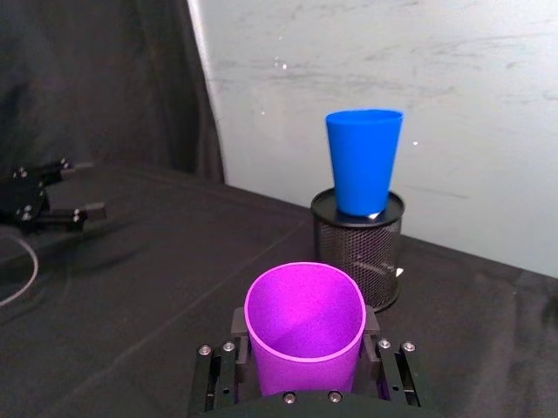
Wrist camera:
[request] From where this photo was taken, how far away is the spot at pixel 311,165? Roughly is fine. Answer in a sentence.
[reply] The range from the camera to the spot at pixel 311,165 is 34 inches.
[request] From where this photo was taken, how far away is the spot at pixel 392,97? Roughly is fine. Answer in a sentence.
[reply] The range from the camera to the spot at pixel 392,97 is 26 inches.
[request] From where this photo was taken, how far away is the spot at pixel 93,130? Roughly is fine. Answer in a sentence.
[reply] The range from the camera to the spot at pixel 93,130 is 32 inches.
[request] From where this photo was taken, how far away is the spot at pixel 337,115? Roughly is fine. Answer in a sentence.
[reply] The range from the camera to the spot at pixel 337,115 is 12 inches.
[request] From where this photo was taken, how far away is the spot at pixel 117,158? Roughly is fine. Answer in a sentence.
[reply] The range from the camera to the spot at pixel 117,158 is 34 inches.
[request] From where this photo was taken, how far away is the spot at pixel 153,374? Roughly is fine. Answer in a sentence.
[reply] The range from the camera to the spot at pixel 153,374 is 11 inches.
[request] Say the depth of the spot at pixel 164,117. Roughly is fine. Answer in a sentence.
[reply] The spot at pixel 164,117 sits 36 inches from the camera.
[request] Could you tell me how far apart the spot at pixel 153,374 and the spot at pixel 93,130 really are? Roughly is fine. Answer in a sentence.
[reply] The distance separating the spot at pixel 153,374 and the spot at pixel 93,130 is roughly 28 inches.
